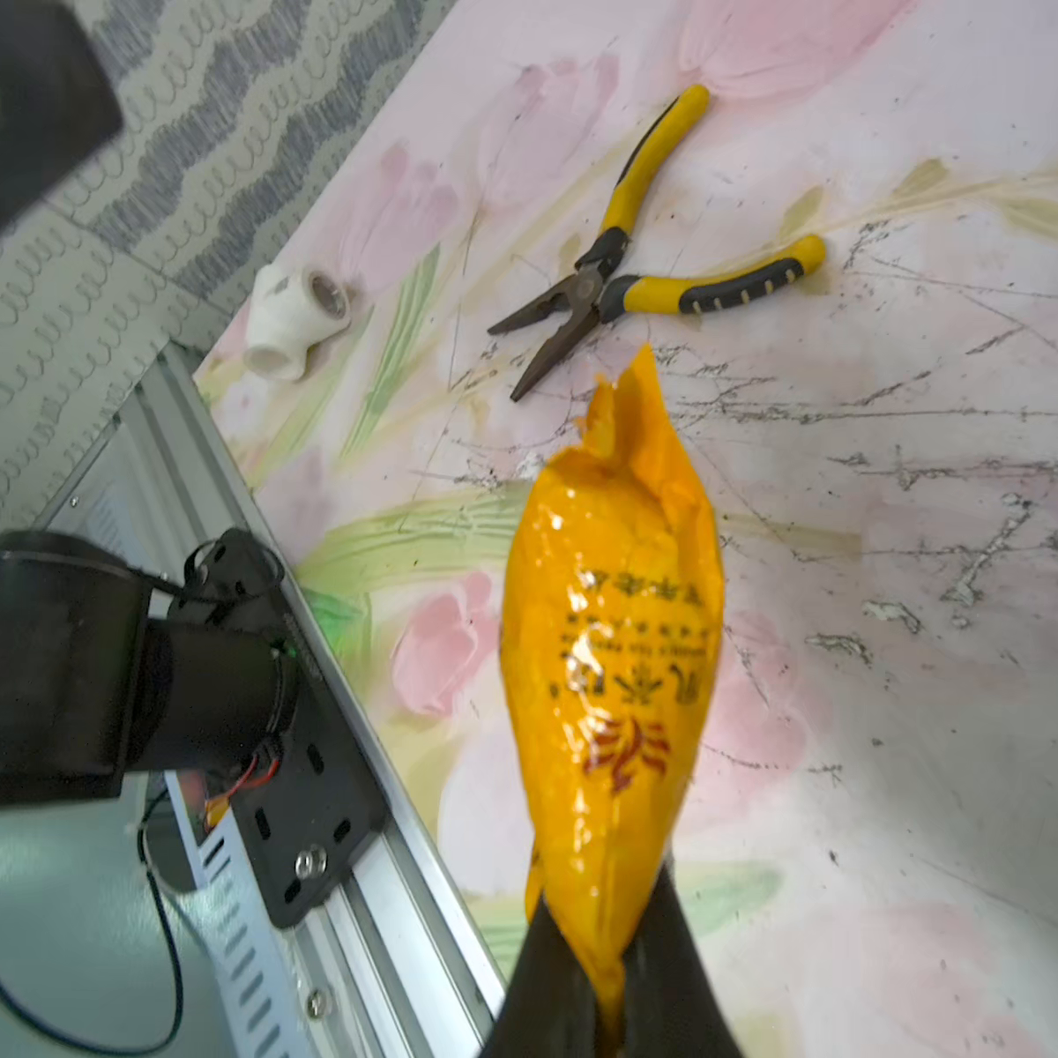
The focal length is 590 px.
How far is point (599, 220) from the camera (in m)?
0.30
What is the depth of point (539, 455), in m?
0.28
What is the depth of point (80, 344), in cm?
43.1
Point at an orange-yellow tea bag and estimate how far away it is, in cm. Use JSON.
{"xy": [615, 570], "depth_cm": 6.9}
